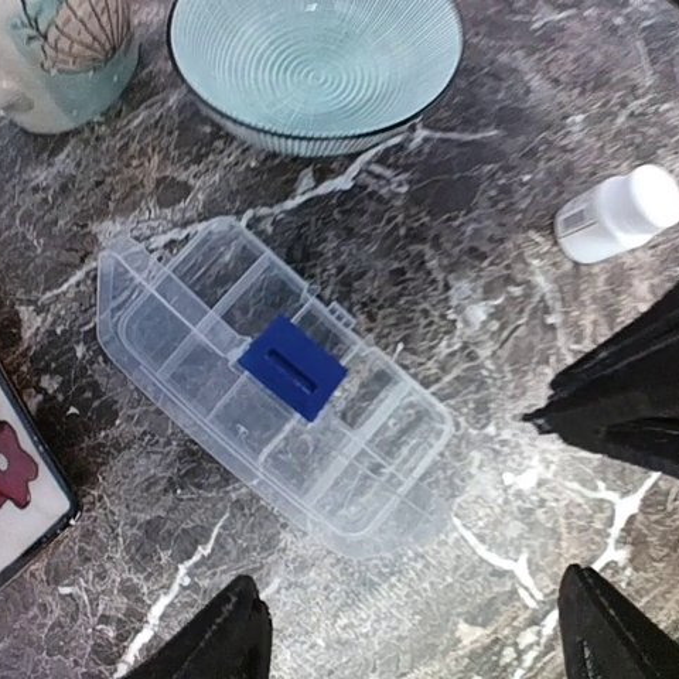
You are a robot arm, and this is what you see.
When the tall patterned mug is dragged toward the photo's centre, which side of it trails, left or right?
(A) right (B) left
(B) left
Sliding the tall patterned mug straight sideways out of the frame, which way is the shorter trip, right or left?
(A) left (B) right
(A) left
